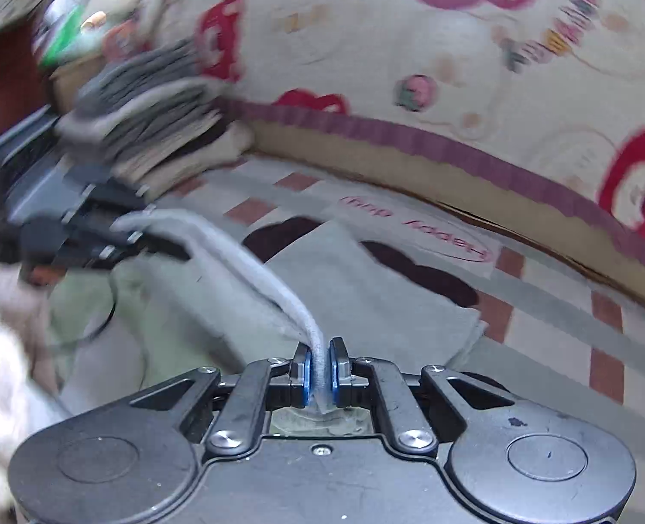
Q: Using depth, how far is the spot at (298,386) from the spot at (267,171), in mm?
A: Best guess: 652 millimeters.
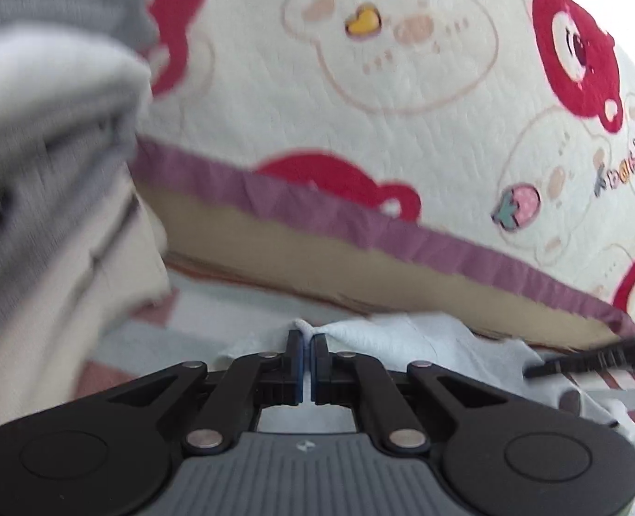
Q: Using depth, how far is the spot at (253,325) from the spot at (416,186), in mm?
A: Best guess: 236 millimeters.
